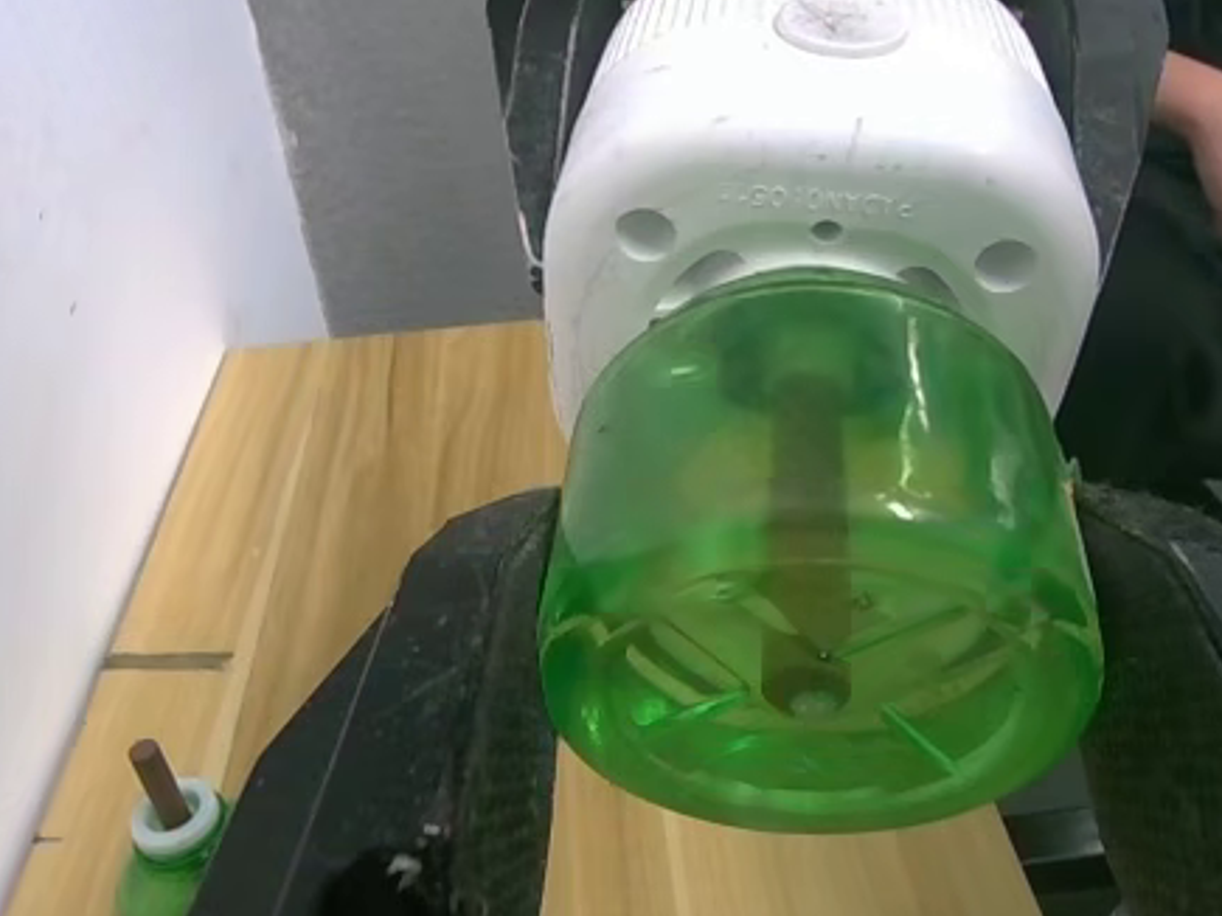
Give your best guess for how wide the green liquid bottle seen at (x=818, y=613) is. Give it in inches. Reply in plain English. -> The green liquid bottle seen at (x=818, y=613) is approximately 1.5 inches in width.
